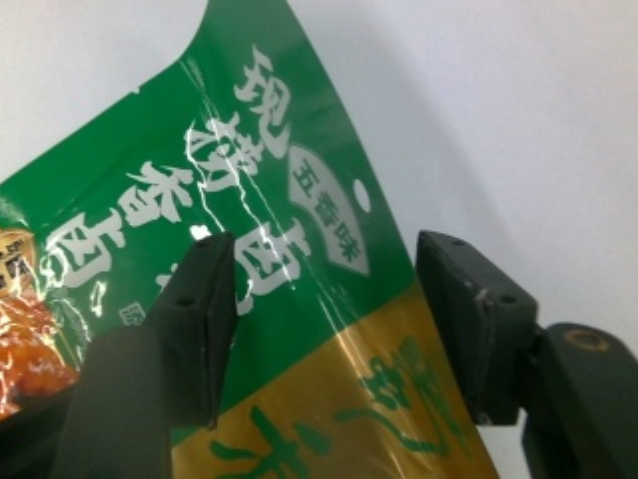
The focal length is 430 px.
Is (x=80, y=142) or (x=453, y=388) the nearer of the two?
(x=453, y=388)

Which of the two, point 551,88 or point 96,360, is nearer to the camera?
point 96,360

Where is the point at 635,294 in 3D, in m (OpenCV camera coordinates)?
(0.092, 0.016, 0.134)

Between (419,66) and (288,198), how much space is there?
0.208 feet

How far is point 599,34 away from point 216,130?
0.12 meters

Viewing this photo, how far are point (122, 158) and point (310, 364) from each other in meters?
0.09

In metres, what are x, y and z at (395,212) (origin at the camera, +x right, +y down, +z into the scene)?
(0.024, -0.009, 0.141)

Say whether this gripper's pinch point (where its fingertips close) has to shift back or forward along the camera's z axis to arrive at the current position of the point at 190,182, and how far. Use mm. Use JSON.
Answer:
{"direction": "forward", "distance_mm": 20}

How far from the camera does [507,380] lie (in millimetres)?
78

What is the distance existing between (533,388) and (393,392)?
0.181 feet

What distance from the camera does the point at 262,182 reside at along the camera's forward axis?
0.436 ft

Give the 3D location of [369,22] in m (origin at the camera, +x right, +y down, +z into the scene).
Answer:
(0.017, -0.073, 0.148)

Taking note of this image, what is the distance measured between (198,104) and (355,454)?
115 mm

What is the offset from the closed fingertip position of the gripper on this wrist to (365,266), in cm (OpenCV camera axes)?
(1.3, 0.1, 1.5)

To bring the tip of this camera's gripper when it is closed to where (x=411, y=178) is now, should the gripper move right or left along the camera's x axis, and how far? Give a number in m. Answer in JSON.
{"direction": "right", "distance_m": 0.029}

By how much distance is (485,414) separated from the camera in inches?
3.15

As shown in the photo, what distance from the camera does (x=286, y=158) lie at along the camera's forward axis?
13.3cm

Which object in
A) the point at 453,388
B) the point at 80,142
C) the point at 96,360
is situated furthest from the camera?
the point at 80,142

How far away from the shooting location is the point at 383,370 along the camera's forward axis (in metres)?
0.12

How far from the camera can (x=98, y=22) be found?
0.15 metres

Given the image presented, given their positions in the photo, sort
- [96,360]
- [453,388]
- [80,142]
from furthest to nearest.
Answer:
[80,142], [453,388], [96,360]

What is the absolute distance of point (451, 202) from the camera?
14.0cm

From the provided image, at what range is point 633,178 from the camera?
137 millimetres

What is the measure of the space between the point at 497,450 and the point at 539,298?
0.05 m

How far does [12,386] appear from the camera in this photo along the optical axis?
127 mm

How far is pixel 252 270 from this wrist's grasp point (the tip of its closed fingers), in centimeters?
2.6
